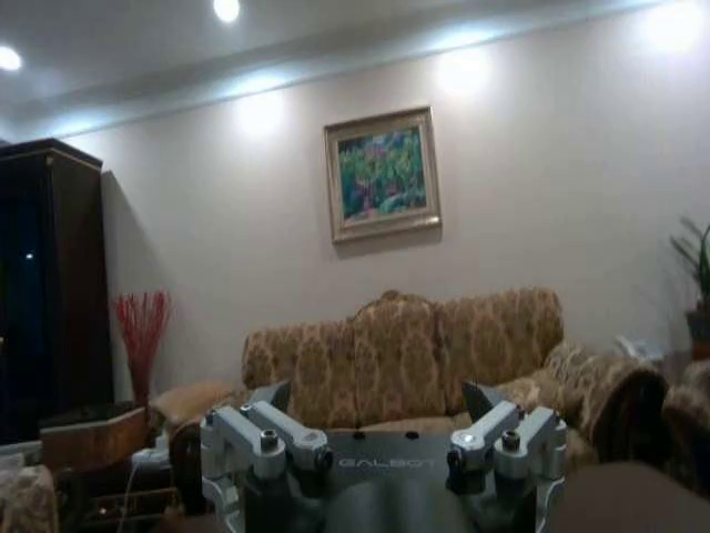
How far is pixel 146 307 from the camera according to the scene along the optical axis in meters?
2.741

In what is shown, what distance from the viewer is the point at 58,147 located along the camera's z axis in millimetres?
2534

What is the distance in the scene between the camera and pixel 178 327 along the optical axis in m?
2.747

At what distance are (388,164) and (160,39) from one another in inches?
69.66

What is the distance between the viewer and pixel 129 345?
2.565 metres

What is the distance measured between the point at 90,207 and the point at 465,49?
2.953 metres

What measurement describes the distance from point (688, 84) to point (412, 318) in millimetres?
2270

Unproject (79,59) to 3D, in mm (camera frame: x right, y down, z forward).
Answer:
(-2030, -1172, 2615)

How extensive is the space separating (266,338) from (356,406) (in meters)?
0.685

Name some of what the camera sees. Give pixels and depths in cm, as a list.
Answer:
- painting (383, 174): 266.1 cm

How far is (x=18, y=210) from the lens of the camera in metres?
2.476

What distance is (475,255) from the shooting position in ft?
8.427

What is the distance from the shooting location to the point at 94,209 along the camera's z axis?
9.050 feet

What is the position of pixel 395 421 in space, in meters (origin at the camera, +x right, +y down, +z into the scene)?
(0.229, 0.666, 2.165)

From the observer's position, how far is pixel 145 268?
2798mm
